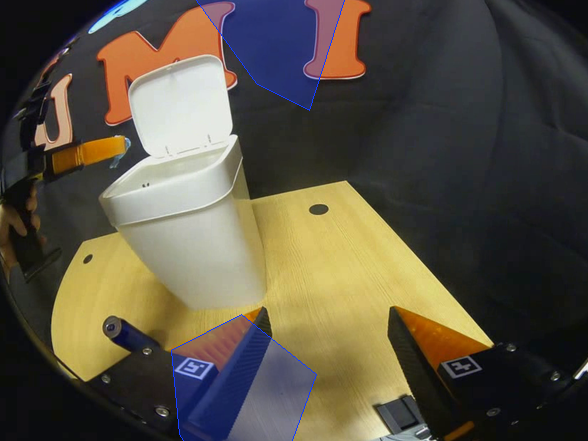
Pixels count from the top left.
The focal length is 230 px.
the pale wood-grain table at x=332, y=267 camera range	44.1 cm
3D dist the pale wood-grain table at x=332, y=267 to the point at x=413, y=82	58.4 cm
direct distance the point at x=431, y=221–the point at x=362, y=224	31.0 cm
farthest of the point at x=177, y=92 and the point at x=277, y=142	the point at x=277, y=142
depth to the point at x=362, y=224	54.0 cm
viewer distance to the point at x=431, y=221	66.0 cm
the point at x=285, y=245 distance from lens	52.1 cm
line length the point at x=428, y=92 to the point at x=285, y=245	59.5 cm
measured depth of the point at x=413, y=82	45.1 cm
